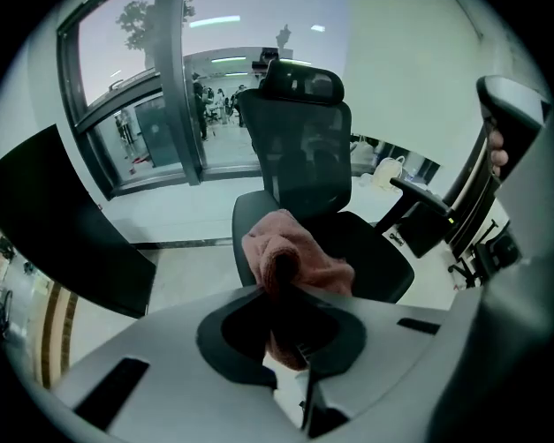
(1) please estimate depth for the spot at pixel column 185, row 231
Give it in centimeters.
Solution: 84.1 cm
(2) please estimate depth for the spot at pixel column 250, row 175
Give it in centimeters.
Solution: 87.6 cm
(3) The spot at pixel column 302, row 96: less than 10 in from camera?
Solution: nope
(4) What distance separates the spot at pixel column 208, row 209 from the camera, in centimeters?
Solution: 81.1 cm
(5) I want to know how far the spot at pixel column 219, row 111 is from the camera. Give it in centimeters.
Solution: 62.6 cm
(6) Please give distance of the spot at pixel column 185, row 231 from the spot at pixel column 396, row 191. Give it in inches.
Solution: 68.6 in
